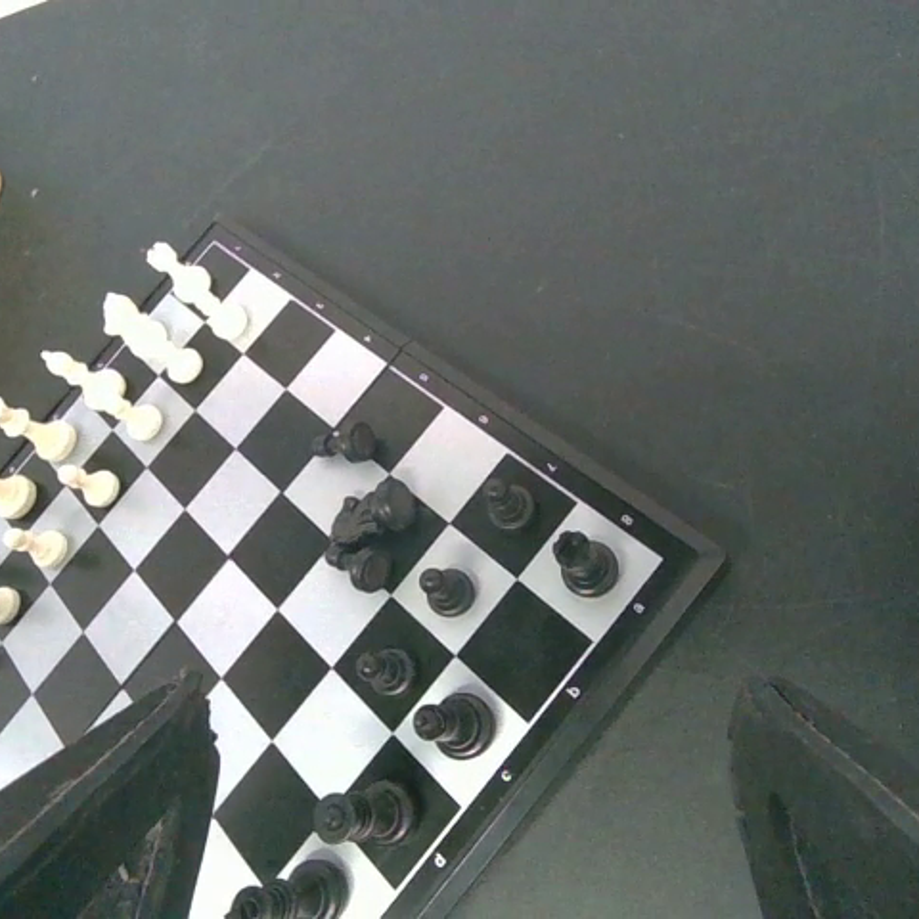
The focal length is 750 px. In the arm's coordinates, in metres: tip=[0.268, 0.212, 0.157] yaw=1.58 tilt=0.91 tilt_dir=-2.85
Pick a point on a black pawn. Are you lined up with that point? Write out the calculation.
Black pawn: at (460, 726)
Spot straight below the gripper: (635, 758)
Gap right in the image ≈ -0.047 m
Gap up in the image ≈ 0.008 m
Image right, in the arm's axes = (cos(yaw), sin(yaw)) = (cos(1.58), sin(1.58)) = (-0.009, 1.000)
Image up, in the arm's axes = (-sin(yaw), cos(yaw)) = (-1.000, -0.009)
Move = gap right · image right + gap up · image up = -0.047 · (-0.009, 1.000) + 0.008 · (-1.000, -0.009) = (-0.008, -0.047) m
New position = tip + move = (0.268, 0.212) + (-0.008, -0.047) = (0.260, 0.165) m
Distance to move = √((-0.008)² + (-0.047)²) = 0.048 m
Lined up (within 0.02 m)? 0.048 ≥ 0.02, so no
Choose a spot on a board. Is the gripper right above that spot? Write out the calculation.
Board: at (203, 575)
Spot straight below the gripper: (635, 758)
Gap right in the image ≈ -0.154 m
Gap up in the image ≈ 0.065 m
Image right, in the arm's axes = (cos(yaw), sin(yaw)) = (cos(1.58), sin(1.58)) = (-0.009, 1.000)
Image up, in the arm's axes = (-sin(yaw), cos(yaw)) = (-1.000, -0.009)
Move = gap right · image right + gap up · image up = -0.154 · (-0.009, 1.000) + 0.065 · (-1.000, -0.009) = (-0.064, -0.155) m
New position = tip + move = (0.268, 0.212) + (-0.064, -0.155) = (0.204, 0.057) m
Distance to move = √((-0.064)² + (-0.155)²) = 0.168 m
Lined up (within 0.02 m)? 0.168 ≥ 0.02, so no
